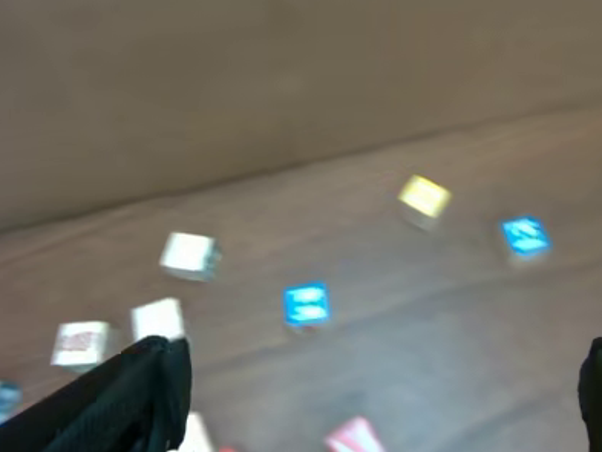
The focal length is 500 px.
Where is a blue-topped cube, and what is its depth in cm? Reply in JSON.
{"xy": [307, 296], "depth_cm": 39.1}
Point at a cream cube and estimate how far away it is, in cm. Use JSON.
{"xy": [190, 255], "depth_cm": 40.8}
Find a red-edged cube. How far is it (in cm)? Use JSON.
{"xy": [354, 442], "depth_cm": 33.9}
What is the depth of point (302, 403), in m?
0.38
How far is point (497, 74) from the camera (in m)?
0.46
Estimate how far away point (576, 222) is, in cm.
46.4
